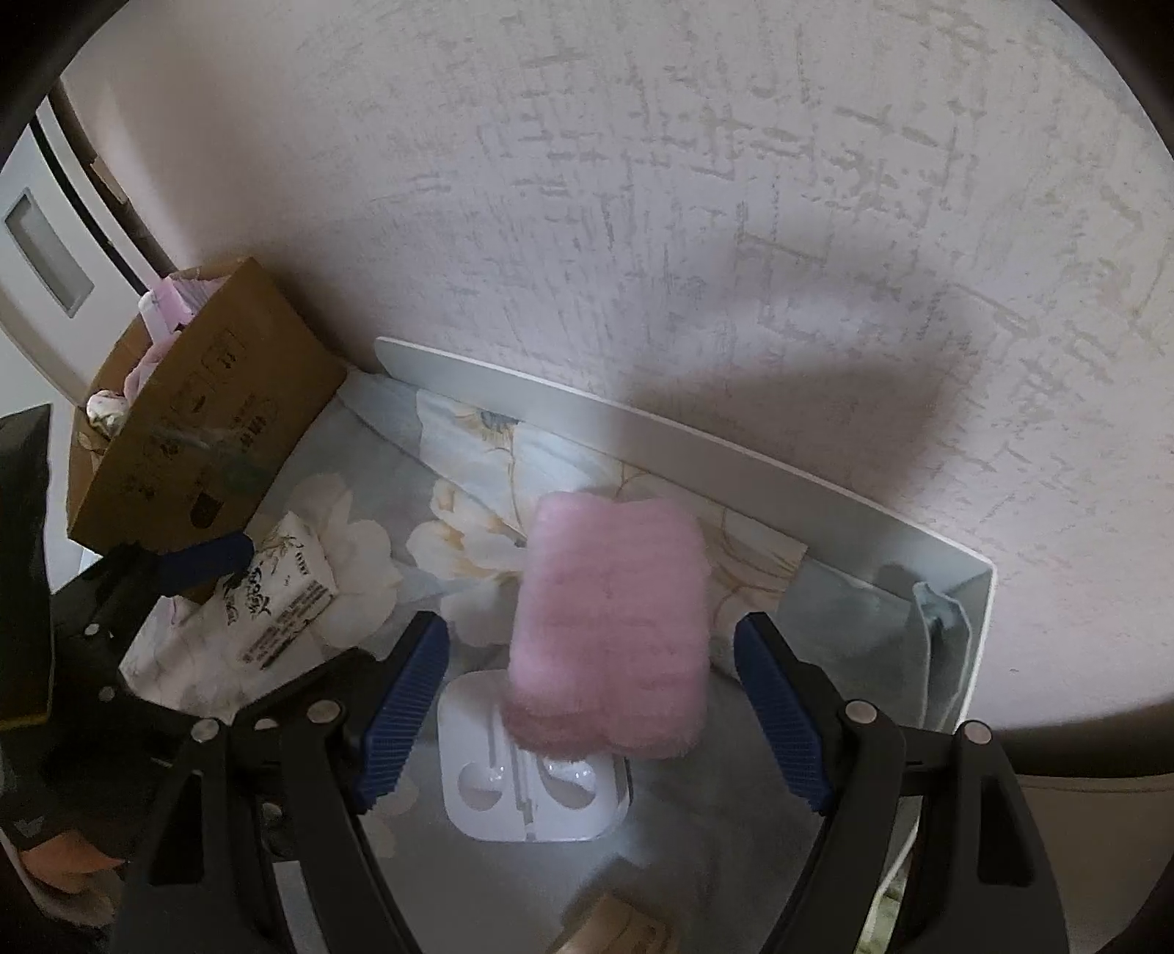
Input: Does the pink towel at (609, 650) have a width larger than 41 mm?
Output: Yes
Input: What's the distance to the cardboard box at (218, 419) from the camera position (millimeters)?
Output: Approx. 166 mm
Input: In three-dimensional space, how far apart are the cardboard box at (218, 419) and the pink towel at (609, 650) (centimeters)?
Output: Approx. 21.0 cm
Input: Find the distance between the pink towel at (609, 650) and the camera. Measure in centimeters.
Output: Approx. 11.0 cm
